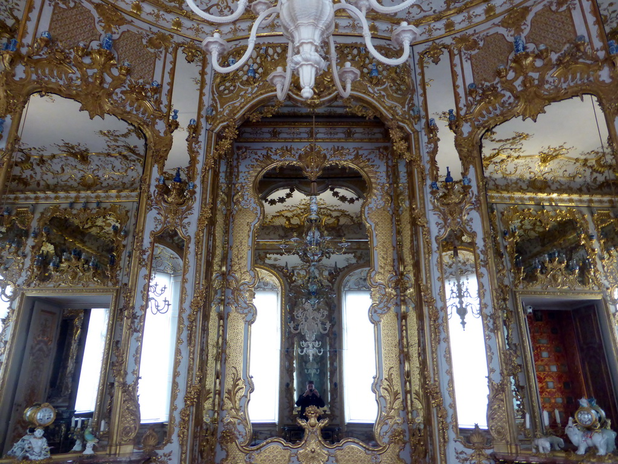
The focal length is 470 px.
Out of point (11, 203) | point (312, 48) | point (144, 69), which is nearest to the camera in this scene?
point (312, 48)

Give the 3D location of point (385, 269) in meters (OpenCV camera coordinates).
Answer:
(0.80, 0.39, 4.92)

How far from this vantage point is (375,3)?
2.75 m

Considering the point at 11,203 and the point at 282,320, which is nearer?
the point at 11,203

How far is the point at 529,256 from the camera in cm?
404

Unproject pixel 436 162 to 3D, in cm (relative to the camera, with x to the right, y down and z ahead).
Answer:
(125, -69, 463)

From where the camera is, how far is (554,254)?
396cm

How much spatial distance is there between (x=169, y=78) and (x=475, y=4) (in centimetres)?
322

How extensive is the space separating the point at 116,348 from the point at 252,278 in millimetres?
1503

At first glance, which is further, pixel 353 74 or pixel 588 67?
pixel 588 67

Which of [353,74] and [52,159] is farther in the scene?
[52,159]

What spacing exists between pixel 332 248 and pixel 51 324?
2634 mm

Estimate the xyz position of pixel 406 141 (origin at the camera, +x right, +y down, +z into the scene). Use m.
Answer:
(1.01, -0.95, 4.90)

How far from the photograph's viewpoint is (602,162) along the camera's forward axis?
384cm

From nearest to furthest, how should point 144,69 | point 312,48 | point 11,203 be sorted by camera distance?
1. point 312,48
2. point 11,203
3. point 144,69

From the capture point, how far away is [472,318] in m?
4.10

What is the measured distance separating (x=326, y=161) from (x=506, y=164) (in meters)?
1.89

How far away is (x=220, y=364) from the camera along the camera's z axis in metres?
4.65

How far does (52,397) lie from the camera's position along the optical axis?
11.7ft

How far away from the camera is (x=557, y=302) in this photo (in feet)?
12.5

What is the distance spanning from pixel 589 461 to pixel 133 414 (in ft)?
11.2

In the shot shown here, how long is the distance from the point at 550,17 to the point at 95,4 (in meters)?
4.29

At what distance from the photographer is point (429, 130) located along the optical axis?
4.75 metres
